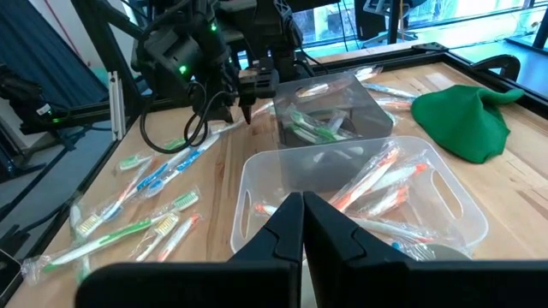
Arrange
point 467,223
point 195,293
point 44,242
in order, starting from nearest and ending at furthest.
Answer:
1. point 195,293
2. point 467,223
3. point 44,242

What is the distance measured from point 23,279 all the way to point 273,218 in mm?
399

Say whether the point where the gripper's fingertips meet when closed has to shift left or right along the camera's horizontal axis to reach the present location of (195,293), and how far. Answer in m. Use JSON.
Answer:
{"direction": "left", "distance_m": 0.021}

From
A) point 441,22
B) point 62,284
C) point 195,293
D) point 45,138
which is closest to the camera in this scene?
point 195,293

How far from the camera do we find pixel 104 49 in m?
0.56

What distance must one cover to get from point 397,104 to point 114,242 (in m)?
0.49

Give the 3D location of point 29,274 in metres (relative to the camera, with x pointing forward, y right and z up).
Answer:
(0.313, -0.285, -0.137)

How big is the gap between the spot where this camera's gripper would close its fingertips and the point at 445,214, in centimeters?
22.4

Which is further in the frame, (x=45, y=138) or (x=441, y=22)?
(x=441, y=22)

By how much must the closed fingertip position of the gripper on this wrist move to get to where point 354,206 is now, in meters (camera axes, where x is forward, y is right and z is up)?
(0.182, 0.067, -0.037)

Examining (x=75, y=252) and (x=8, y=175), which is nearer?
(x=75, y=252)

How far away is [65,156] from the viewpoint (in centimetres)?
231.7

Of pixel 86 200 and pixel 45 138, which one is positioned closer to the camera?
pixel 86 200

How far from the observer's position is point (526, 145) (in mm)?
379

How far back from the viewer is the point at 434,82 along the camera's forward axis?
1.859ft

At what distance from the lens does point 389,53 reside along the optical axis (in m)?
0.70

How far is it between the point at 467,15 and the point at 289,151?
4.61 m

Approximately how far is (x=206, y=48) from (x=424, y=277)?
39.7cm

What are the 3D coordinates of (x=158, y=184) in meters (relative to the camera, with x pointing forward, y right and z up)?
(0.421, -0.185, -0.046)

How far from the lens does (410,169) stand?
290 millimetres

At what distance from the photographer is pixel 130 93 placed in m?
0.62

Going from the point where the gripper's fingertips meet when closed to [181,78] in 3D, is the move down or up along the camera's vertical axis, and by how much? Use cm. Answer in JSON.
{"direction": "up", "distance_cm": 11.2}

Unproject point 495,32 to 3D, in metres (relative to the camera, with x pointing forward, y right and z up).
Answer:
(3.228, 2.534, 1.426)

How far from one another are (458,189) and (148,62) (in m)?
0.35

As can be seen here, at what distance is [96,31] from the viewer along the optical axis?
538mm

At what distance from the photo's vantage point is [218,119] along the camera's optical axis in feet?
1.40

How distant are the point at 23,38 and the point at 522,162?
3.16m
